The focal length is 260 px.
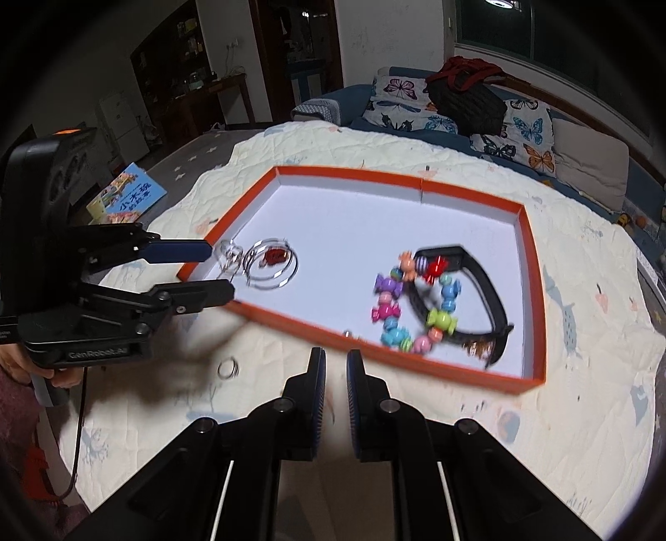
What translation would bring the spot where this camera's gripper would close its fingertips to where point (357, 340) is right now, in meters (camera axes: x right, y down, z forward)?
(0.013, -0.006, 0.016)

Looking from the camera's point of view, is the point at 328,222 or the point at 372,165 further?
the point at 372,165

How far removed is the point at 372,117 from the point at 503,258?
1.445 metres

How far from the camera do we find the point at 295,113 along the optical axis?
1.114 meters

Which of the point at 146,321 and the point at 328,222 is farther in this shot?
the point at 328,222

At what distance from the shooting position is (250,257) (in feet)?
0.788

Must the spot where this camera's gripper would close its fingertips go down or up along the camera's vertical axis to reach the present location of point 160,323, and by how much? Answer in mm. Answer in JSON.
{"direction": "up", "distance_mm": 18}

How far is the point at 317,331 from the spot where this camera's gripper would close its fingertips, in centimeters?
3.1

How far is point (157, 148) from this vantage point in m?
3.035

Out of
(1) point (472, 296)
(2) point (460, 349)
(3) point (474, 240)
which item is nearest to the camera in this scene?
(2) point (460, 349)

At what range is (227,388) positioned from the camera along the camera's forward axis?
165 millimetres

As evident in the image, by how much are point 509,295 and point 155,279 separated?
13.98 inches

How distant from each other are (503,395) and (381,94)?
1.721m

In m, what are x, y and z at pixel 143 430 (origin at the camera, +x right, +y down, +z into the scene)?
(-0.154, 0.115, 0.140)

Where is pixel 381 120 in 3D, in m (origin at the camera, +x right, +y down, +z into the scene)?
(0.274, -0.974, 1.244)

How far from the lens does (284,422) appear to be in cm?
7.2

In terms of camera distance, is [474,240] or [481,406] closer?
[481,406]

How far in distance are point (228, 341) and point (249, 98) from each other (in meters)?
2.845

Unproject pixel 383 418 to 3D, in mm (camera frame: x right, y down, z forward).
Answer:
(16, 42, 74)

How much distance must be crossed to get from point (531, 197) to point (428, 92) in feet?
4.581

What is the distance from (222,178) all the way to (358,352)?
1.145 feet

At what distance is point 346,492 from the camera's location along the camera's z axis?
11.6cm

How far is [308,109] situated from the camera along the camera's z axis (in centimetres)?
107.7

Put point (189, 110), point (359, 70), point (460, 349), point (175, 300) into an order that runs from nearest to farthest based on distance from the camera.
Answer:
point (175, 300) < point (460, 349) < point (359, 70) < point (189, 110)

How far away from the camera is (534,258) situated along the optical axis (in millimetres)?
166

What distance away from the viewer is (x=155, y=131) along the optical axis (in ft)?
9.425

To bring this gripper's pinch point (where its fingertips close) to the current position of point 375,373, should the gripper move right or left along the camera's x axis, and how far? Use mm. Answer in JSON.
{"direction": "right", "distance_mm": 26}
